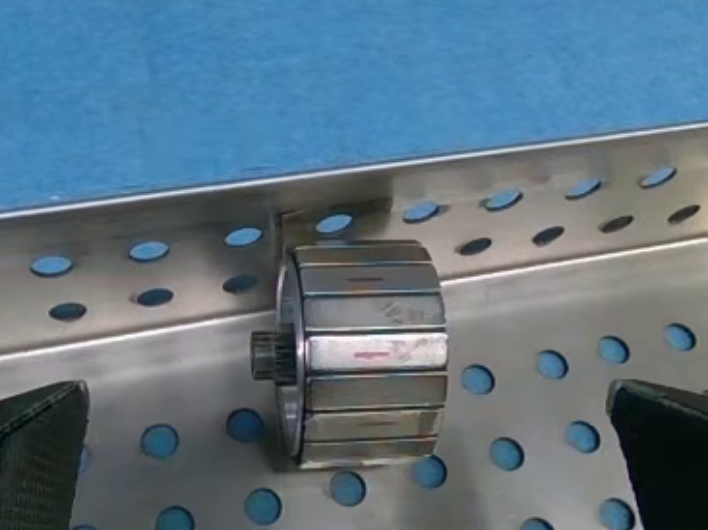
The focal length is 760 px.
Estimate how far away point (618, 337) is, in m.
0.147
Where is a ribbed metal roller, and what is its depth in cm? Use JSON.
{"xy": [356, 351], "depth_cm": 10.7}
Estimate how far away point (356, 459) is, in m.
0.119
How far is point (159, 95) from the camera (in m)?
0.161
